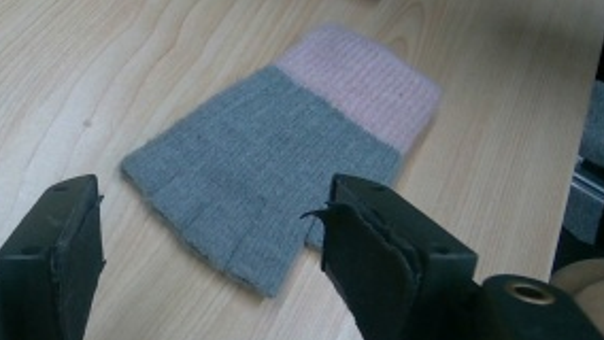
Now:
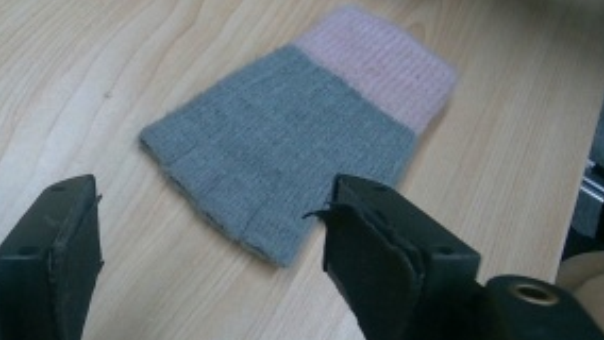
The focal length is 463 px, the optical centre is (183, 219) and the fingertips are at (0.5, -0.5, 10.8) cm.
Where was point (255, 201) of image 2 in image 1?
[239, 229]
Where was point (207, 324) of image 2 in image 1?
out of view
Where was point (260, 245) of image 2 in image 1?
[245, 275]
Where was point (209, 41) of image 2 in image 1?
[189, 63]
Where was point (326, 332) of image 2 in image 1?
out of view
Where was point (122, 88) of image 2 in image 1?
[102, 115]
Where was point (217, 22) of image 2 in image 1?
[198, 43]
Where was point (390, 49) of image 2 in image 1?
[372, 68]
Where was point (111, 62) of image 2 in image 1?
[91, 88]
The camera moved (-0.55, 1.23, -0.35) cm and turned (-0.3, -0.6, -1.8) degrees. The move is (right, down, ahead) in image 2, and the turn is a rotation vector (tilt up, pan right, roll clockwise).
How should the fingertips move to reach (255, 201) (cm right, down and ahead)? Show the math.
In image 1: (239, 229)
Lens distortion: small
With the camera's turn undone = (239, 229) rotated by (0.3, 0.6, 1.8) degrees = (244, 228)
Parallax in y = 228 − 201 = 27 px
Pixels from centre = 228 − 219 = 9 px
Depth = (focal length × move down − pixels from centre × move ahead) / parallax = (463 × 1.23 − 9 × (-0.35)) / 27 = (569.49 − (-3.15)) / 27 = 572.64 / 27 = 21.2 cm
Right of the camera = (x − centre x) × depth / focal length = (255 − 183) × 21.2 / 463 = 3.3 cm
Down from the camera = (y − centre y) × depth / focal length = (201 − 219) × 21.2 / 463 = -0.8 cm
Offset = (right, down, depth) − fingertips = (3.3, -0.8, 21.2) − (0.5, -0.5, 10.8) = (2.8, -0.3, 10.4) cm
If I closed now, would that point be between the fingertips? no
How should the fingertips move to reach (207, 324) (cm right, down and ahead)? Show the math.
In image 1: out of view, so can't triangulate
Estimated depth ≈ 19.3 cm
Right of the camera = (x − centre x) × depth / focal length = (207 − 183) × 19.3 / 463 = 1.0 cm
Down from the camera = (y − centre y) × depth / focal length = (324 − 219) × 19.3 / 463 = 4.4 cm
Offset = (right, down, depth) − fingertips = (1.0, 4.4, 19.3) − (0.5, -0.5, 10.8) = (0.5, 4.9, 8.5) cm
If I closed now, would that point be between the fingertips? no
